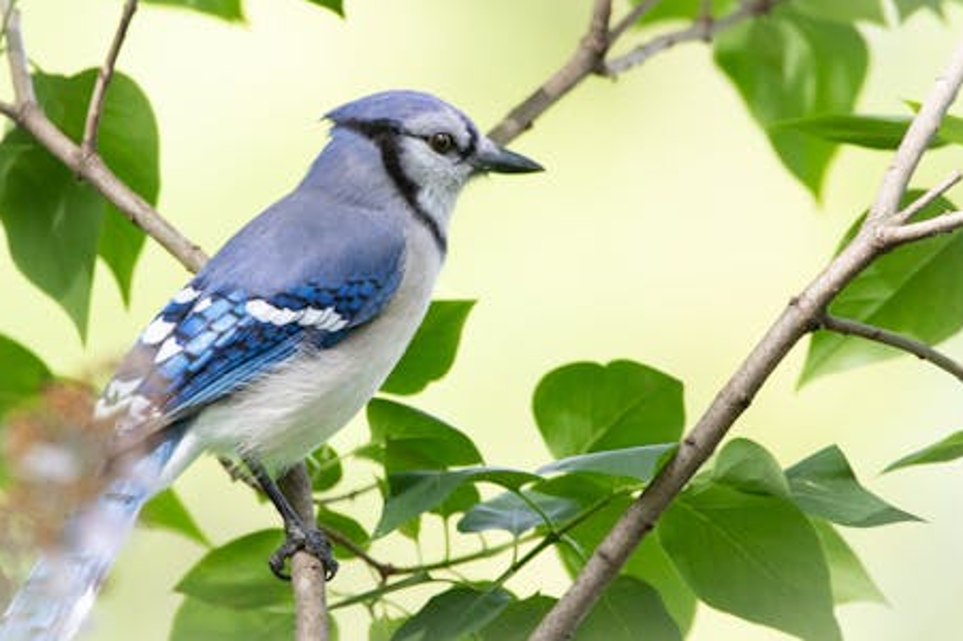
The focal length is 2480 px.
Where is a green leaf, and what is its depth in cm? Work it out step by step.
Position in the image: (73, 206)
Endpoints: (56, 300), (114, 75)
Size in the image = √((114 - 56)² + (300 - 75)²) = 232 px
Actual size ≈ 7.3 cm
Distance = focal length × actual size / size in the image = 2480 × 7.3 / 232 = 78.0 cm
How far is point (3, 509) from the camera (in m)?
0.470
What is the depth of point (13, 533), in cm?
47.3
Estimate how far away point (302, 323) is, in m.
0.839
